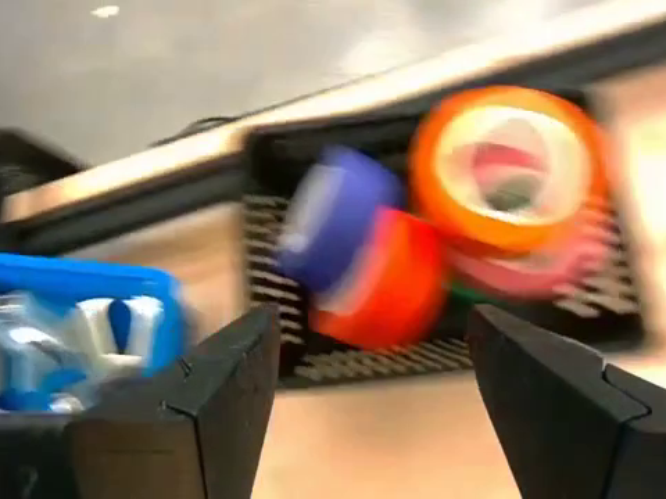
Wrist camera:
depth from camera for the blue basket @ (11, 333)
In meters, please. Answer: 0.197 meters
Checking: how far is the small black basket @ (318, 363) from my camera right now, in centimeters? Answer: 19.3 centimeters
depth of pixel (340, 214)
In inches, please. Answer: 6.9 inches
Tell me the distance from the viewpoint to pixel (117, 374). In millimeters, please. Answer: 215 millimeters
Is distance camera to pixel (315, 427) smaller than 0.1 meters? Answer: no
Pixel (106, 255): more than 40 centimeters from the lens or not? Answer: no
